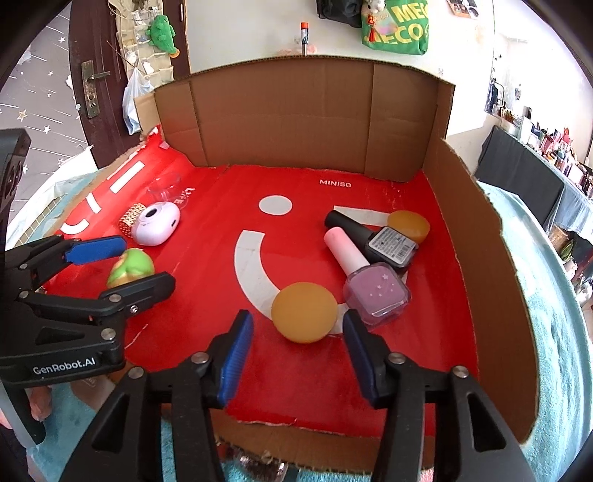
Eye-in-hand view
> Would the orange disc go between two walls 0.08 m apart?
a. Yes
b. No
a. Yes
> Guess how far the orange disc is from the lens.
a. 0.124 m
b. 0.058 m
a. 0.124 m
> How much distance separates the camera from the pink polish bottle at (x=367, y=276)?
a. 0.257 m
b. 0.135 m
b. 0.135 m
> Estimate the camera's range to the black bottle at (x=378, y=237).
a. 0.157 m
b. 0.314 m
a. 0.157 m
